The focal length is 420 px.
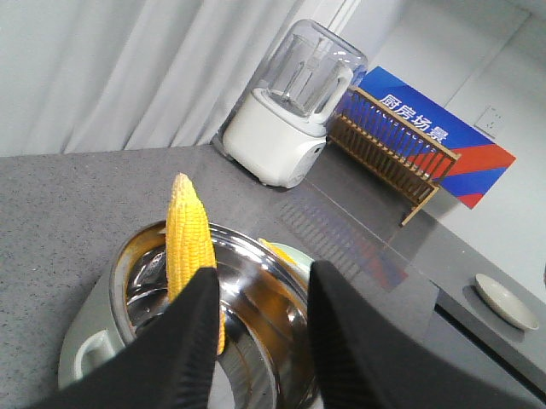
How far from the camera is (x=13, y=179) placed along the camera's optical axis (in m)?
0.584

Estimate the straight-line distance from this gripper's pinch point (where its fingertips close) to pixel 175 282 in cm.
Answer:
26.8

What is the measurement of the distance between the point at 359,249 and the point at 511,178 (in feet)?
2.622

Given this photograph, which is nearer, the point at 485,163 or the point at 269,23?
the point at 269,23

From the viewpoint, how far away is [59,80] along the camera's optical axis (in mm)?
589

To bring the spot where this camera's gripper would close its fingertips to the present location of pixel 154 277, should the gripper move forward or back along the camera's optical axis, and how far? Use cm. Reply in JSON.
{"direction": "forward", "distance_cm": 30.7}

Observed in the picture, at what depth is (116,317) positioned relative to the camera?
30.9 cm

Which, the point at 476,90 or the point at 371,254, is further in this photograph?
the point at 476,90

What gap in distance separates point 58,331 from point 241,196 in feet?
1.666

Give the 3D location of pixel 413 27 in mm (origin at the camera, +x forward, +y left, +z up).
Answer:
(1548, -551, 583)

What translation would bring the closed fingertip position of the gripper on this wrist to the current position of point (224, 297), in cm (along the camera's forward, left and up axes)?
(36.7, 4.4, -9.8)

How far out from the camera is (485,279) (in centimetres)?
124.0

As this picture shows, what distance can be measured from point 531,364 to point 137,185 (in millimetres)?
979

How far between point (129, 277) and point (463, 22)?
59.83 inches

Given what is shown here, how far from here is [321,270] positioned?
110mm

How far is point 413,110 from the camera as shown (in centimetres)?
151.0

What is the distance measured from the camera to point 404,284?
98.0cm

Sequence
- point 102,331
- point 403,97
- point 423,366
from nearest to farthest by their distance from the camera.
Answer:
point 423,366 < point 102,331 < point 403,97

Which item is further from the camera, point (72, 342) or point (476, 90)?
point (476, 90)

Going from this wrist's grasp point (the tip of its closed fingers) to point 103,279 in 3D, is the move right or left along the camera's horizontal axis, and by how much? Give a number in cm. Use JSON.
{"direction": "left", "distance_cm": 13.3}

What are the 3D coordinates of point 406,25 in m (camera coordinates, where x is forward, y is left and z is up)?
(1.558, -0.529, 0.596)

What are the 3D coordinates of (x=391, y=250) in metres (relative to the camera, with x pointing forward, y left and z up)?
(1.101, -0.335, -0.166)

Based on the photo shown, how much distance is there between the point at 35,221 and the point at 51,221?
1.9 centimetres

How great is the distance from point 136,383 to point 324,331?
5.0cm

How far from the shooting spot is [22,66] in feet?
1.674

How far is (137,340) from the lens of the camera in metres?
0.080

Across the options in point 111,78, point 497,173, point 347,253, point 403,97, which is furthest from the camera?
point 403,97
